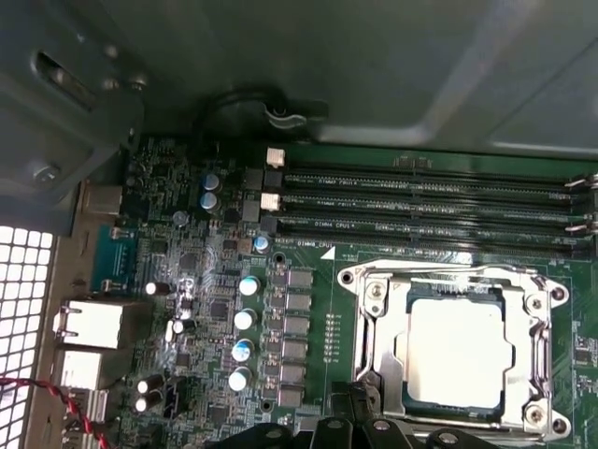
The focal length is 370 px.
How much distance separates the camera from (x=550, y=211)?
168 mm

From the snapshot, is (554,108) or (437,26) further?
(554,108)

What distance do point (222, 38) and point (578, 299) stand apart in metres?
0.181

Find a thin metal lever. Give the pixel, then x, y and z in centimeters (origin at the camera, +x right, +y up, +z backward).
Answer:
[450,268], at (6.8, -1.8, -16.7)

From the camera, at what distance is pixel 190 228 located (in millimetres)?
179

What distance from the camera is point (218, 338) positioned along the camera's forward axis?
17.1 cm

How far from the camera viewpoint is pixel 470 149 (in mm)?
175

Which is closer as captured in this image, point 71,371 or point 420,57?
point 420,57

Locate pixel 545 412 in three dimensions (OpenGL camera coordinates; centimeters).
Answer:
(10.3, -7.7, -15.4)

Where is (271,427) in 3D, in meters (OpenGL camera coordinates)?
(-0.008, -0.057, -0.105)

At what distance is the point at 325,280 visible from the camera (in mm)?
172

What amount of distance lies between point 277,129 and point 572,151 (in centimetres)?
13.5

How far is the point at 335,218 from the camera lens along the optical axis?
175 millimetres

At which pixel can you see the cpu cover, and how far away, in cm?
(379, 327), 16.2 cm

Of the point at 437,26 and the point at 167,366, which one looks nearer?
the point at 437,26

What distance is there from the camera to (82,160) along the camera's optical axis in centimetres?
12.4

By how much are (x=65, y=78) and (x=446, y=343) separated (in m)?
0.167

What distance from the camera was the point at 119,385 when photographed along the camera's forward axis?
0.165 m

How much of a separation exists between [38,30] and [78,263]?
0.314ft
